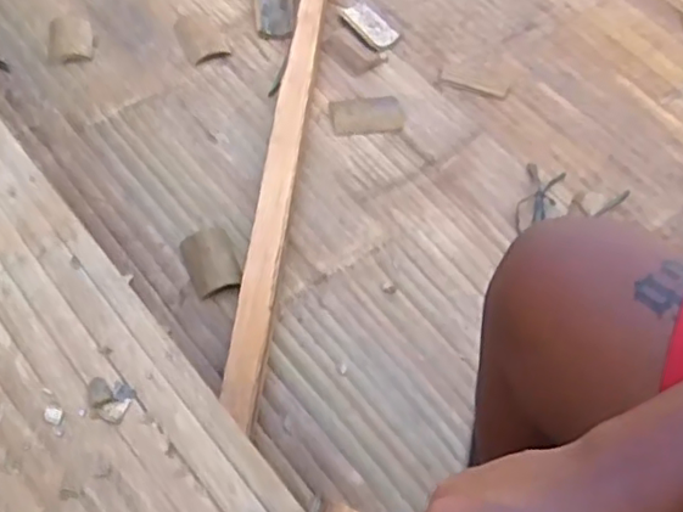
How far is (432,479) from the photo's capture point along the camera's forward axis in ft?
3.057

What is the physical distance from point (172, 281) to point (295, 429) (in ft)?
0.969

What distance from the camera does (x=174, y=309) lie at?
1.064 meters

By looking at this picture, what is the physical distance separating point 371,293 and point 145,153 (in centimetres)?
43.4

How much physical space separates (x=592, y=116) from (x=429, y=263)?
17.12 inches

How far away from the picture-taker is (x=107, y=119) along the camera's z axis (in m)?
1.230

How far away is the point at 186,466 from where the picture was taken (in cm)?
47.4

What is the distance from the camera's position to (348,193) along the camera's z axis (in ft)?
3.874

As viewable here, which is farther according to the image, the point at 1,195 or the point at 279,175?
the point at 279,175

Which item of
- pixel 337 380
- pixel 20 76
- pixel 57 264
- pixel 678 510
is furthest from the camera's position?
pixel 20 76

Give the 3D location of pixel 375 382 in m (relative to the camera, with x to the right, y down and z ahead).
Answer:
(0.047, 0.176, 1.000)

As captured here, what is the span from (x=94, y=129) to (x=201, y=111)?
0.572 ft

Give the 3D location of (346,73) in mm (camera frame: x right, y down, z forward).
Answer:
(9, -316, 1324)

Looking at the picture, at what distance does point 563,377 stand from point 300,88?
2.826 feet

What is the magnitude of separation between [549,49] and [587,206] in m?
0.381

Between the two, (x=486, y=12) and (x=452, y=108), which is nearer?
(x=452, y=108)

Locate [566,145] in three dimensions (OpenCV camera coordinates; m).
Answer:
(0.383, -0.186, 1.267)

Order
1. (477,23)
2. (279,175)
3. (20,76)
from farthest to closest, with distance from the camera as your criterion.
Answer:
(477,23) → (20,76) → (279,175)

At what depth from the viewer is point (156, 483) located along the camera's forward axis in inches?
18.37

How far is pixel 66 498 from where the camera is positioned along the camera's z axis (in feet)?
1.501

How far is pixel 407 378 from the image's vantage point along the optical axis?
3.301 ft

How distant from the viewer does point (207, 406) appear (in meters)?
0.495

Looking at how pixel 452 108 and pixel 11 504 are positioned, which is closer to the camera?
pixel 11 504
